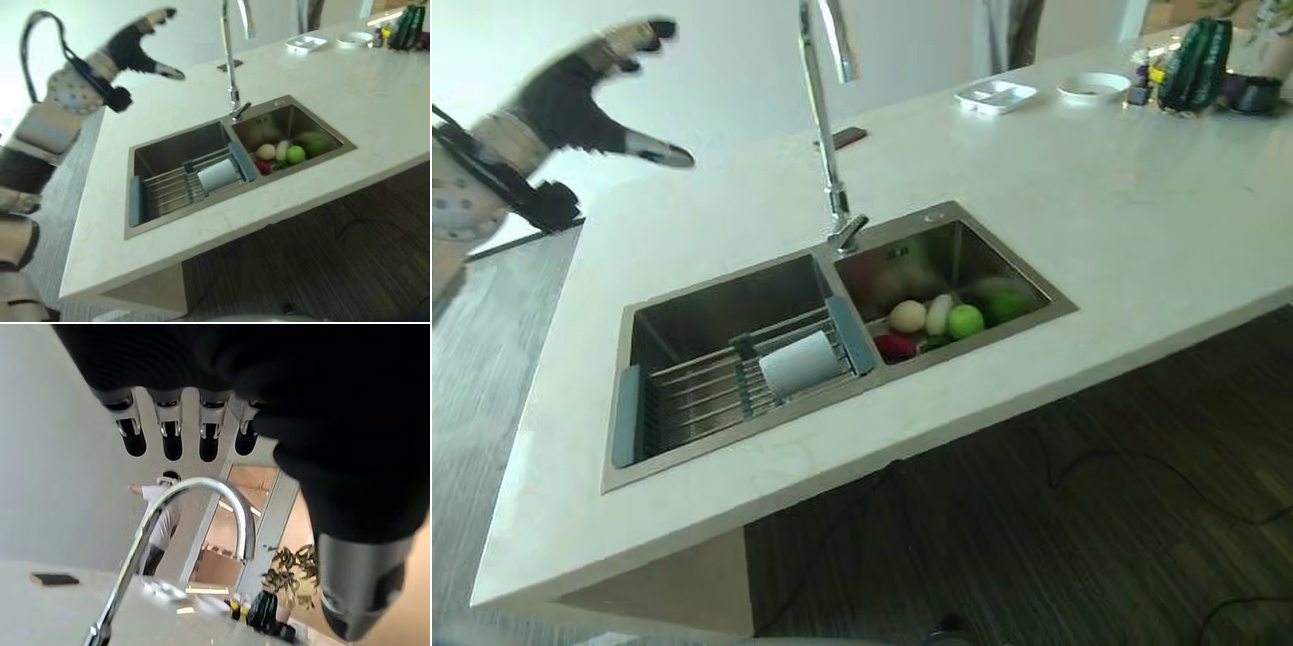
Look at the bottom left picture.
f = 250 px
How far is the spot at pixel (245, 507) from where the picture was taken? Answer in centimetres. 17.9 centimetres
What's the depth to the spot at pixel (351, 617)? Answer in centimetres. 8.0 centimetres
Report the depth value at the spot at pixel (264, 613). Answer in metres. 0.880 metres
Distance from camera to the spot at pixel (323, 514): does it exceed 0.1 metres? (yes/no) no
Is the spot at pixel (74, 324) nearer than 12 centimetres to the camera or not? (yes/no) yes
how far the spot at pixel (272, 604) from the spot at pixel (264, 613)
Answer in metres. 0.044 metres
